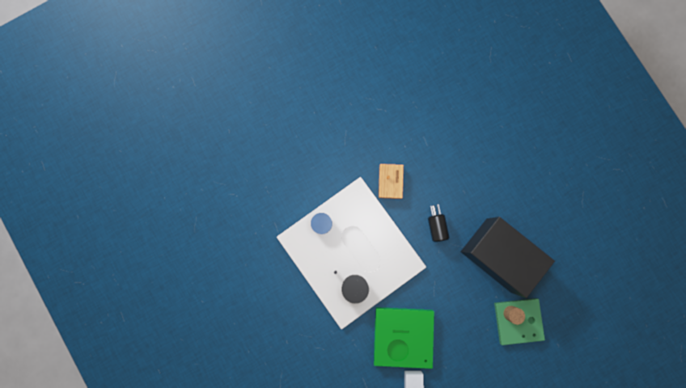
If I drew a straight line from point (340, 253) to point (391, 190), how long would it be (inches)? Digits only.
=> 5.8
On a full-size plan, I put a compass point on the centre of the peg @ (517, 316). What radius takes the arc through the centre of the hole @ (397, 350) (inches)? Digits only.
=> 8.3
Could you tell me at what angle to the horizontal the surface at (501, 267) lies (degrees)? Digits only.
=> 0
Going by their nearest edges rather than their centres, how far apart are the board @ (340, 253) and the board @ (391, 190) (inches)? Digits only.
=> 0.2
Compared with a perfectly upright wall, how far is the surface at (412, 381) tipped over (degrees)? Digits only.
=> 90
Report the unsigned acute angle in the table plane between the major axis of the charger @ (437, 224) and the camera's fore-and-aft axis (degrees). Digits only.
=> 7
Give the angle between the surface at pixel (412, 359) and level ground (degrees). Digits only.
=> 0
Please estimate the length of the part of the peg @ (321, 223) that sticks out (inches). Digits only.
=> 0.9
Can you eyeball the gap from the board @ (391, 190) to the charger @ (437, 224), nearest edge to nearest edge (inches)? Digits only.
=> 2.0
